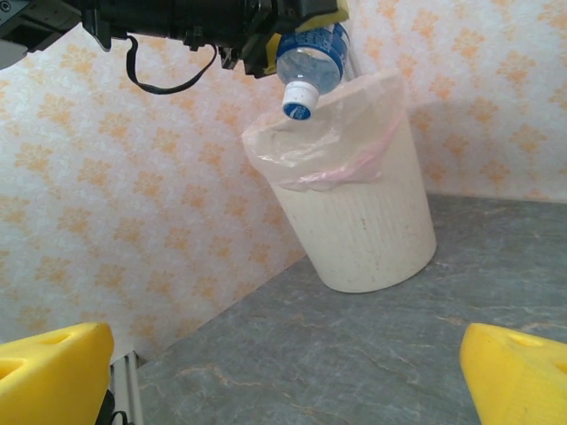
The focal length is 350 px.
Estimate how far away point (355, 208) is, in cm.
48.6
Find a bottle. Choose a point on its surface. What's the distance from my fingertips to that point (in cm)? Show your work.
Where the fingertips would meet: pixel (288, 339), depth ≈ 9.3 cm
Bottle: pixel (310, 57), depth ≈ 29.3 cm
Forward = object depth − fingertip depth = 29.3 − 9.3 = 20.0 cm
Right of the fingertips ≈ 2.0 cm
Down from the fingertips ≈ -16.5 cm
Total distance = √(forward² + right² + down²) = √(20.0² + 2.0² + (-16.5)²) = 26.0 cm
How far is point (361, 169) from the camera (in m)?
0.457
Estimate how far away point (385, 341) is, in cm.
44.5
